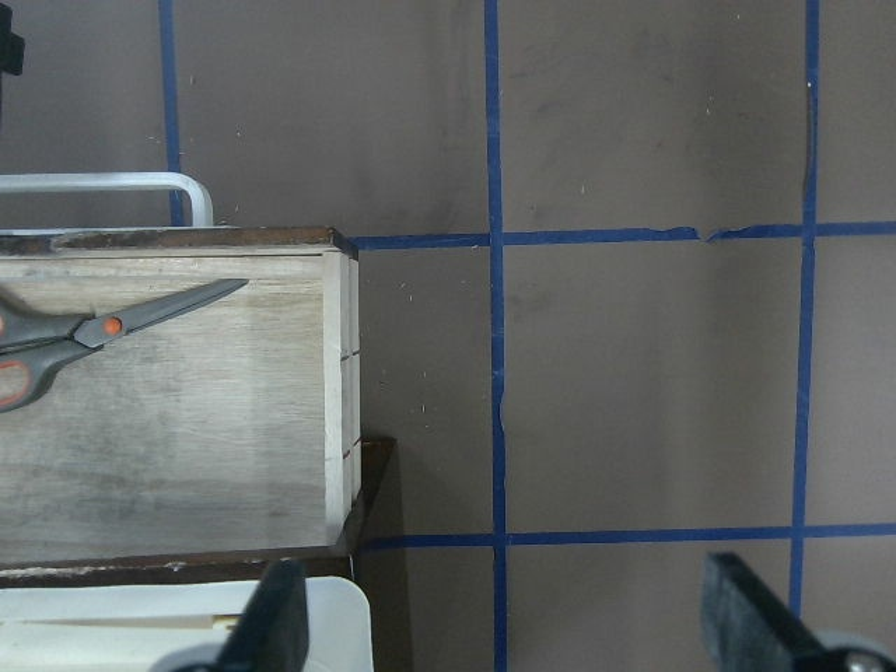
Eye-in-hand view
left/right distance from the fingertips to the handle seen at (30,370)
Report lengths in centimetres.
Left: 25.9 centimetres
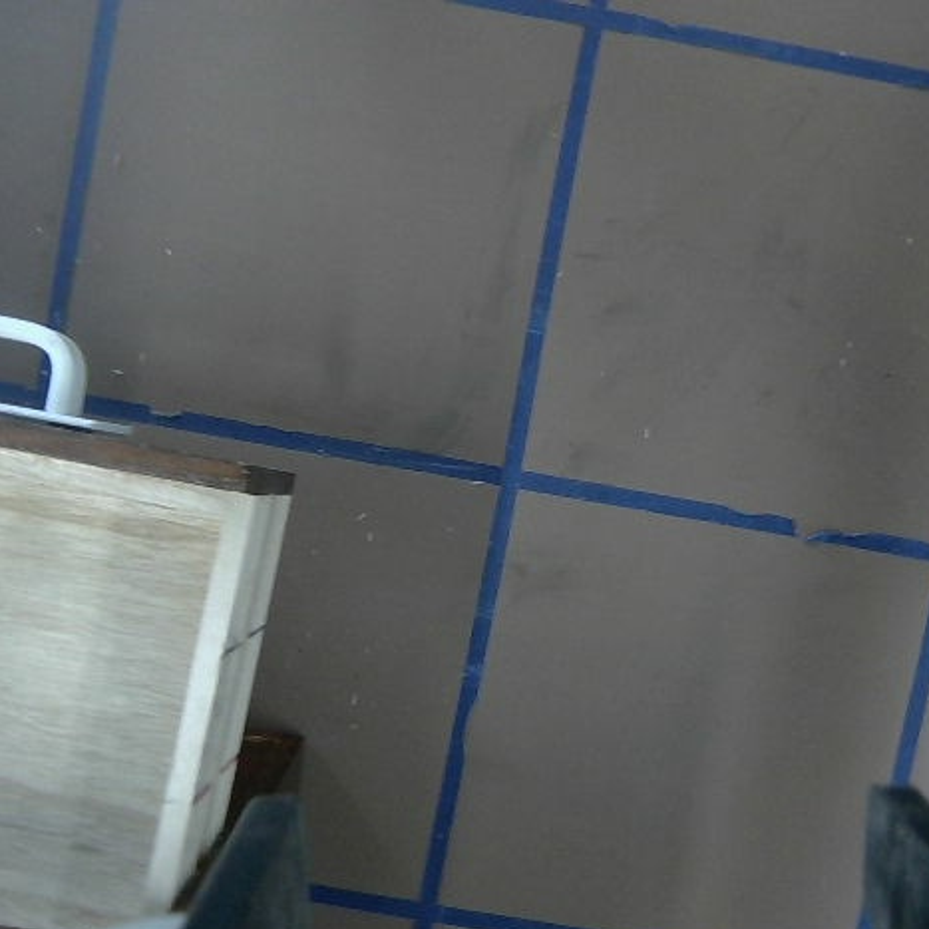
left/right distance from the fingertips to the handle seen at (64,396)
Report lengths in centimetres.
Left: 17.1 centimetres
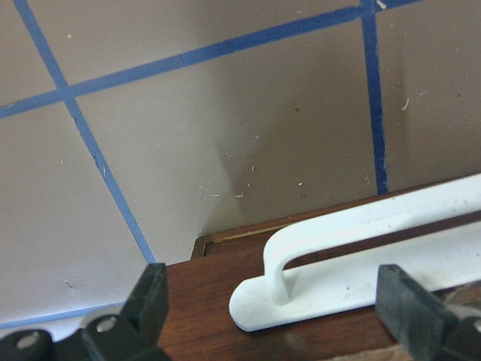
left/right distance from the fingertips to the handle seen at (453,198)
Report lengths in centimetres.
Right: 8.7 centimetres
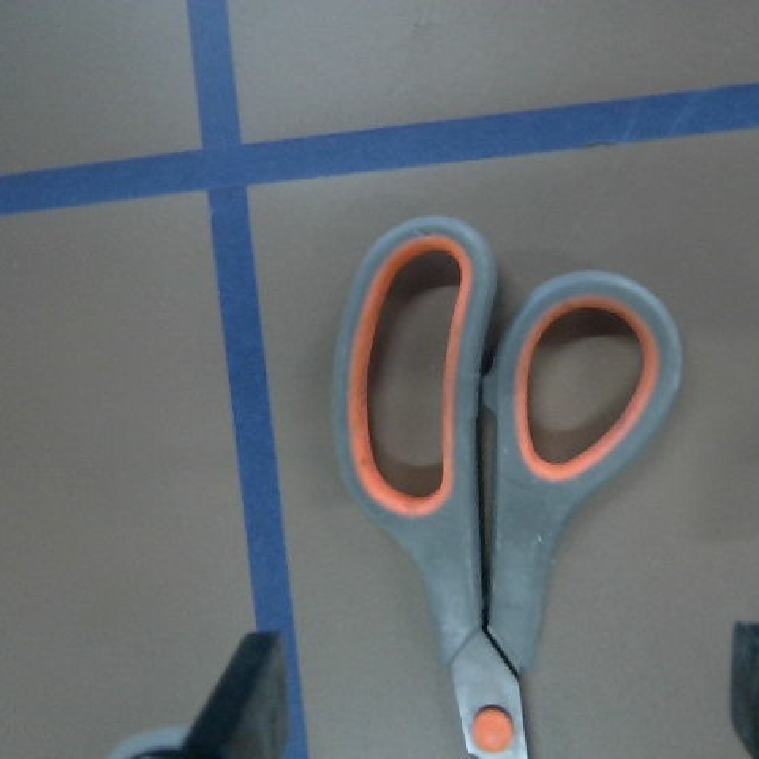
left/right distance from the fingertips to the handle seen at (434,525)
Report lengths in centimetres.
Left: 1.6 centimetres
